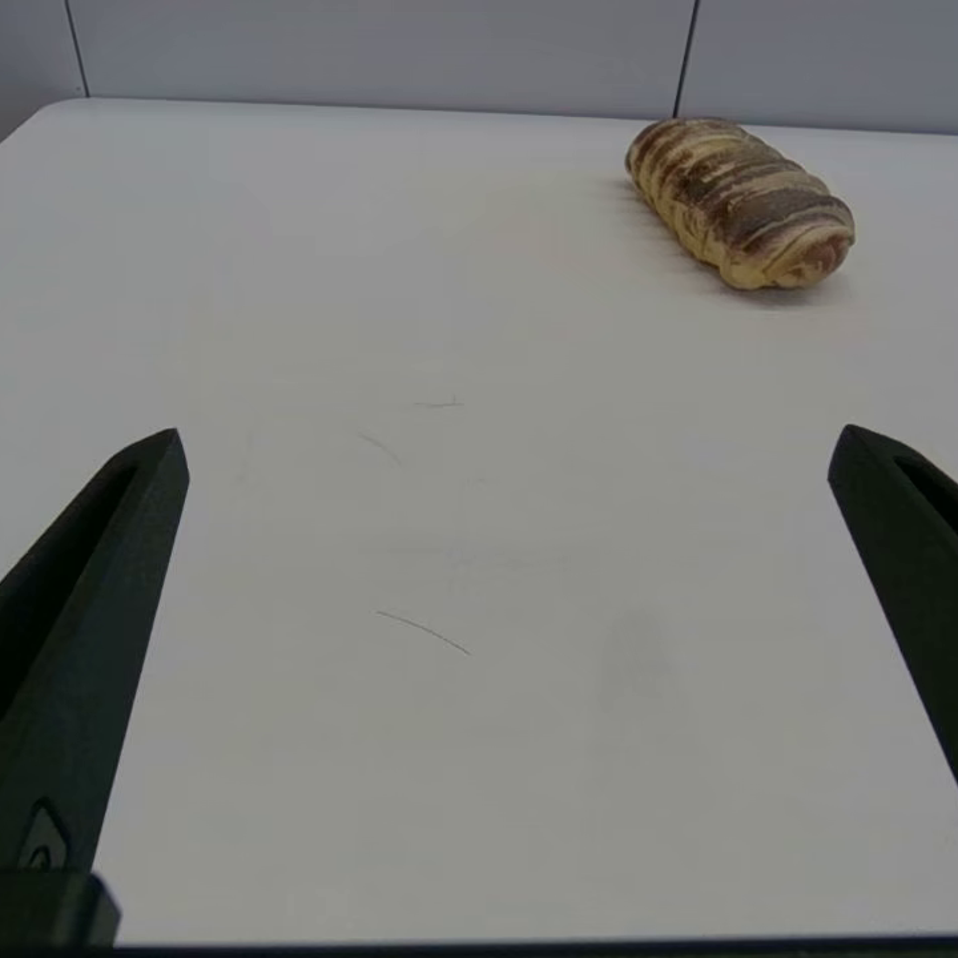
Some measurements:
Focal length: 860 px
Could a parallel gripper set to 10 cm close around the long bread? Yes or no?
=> Yes
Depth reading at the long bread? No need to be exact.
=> 40 cm
